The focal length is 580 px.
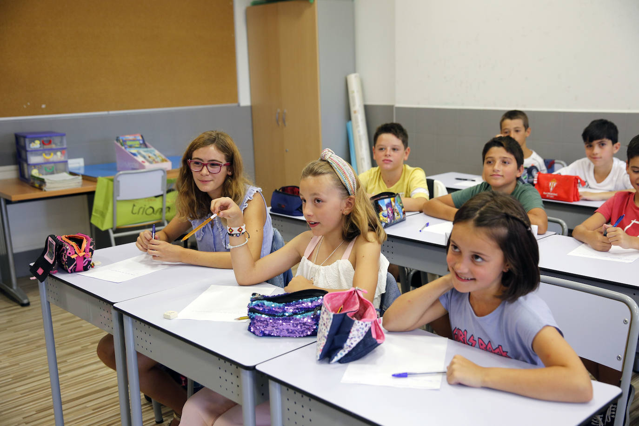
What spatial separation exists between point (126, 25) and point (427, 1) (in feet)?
8.94

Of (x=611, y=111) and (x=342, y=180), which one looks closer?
(x=342, y=180)

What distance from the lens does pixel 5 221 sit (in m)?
4.11

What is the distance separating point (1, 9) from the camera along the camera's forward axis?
4.54m

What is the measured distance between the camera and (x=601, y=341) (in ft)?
5.60

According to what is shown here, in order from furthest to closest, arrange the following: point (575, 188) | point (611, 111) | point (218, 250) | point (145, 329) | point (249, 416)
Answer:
point (611, 111), point (575, 188), point (218, 250), point (145, 329), point (249, 416)

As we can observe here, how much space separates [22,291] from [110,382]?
165 centimetres

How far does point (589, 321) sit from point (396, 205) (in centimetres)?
136

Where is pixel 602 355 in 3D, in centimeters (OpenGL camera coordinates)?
(83, -42, -172)

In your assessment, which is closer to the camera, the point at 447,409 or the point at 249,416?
the point at 447,409

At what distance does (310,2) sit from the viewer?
5.56 meters

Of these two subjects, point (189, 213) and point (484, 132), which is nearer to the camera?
point (189, 213)

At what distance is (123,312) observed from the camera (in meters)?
1.89

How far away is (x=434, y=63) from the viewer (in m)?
5.30

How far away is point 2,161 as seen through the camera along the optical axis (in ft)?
15.1

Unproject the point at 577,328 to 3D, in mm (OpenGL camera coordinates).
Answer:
(777, -347, -1755)

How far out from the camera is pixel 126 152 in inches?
184

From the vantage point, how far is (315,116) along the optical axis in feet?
19.1

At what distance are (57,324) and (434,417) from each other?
3134 millimetres

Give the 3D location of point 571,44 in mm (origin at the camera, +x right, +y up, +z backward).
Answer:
(1901, 1270, -4398)

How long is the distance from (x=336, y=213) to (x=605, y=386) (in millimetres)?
939

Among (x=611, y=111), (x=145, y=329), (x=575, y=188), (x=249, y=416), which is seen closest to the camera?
(x=249, y=416)

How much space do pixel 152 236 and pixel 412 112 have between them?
362 cm
